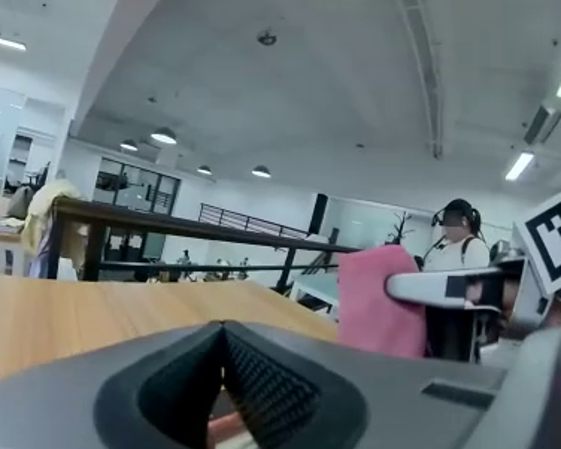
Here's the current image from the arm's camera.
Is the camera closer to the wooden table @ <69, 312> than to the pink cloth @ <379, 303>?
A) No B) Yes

A

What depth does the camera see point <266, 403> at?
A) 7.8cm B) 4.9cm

A

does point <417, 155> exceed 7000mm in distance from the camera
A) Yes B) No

B

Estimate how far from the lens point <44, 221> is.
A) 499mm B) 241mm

A

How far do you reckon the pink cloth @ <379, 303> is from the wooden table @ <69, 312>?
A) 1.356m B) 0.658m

B

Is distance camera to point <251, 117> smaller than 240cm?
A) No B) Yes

A

